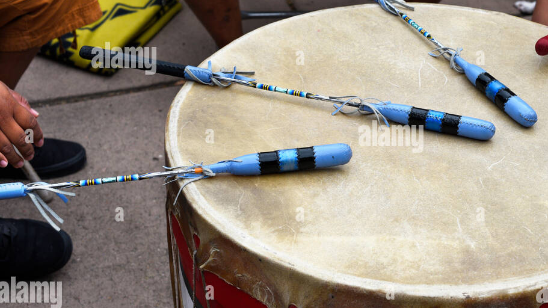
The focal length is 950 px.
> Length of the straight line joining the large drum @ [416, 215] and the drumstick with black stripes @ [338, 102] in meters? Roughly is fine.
0.2 metres
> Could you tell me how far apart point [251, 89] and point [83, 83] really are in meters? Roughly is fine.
1.0 metres
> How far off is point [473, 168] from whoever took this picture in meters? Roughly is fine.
1.2 metres
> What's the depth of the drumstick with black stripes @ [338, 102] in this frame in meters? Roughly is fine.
1.3 metres
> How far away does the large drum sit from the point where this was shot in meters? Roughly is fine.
1.2 metres
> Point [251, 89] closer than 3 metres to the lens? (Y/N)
Y
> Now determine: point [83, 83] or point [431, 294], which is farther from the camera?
point [83, 83]
